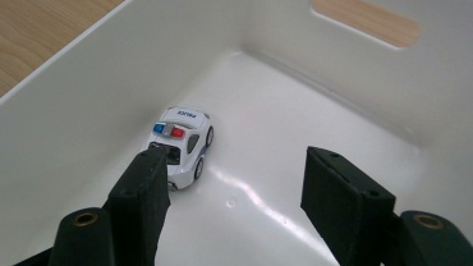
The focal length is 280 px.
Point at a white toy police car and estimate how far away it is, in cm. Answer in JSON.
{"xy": [183, 131], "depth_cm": 17.8}
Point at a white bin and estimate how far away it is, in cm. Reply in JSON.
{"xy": [299, 85], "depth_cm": 23.2}
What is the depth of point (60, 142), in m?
0.17
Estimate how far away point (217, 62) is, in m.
0.24
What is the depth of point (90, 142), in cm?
18.5
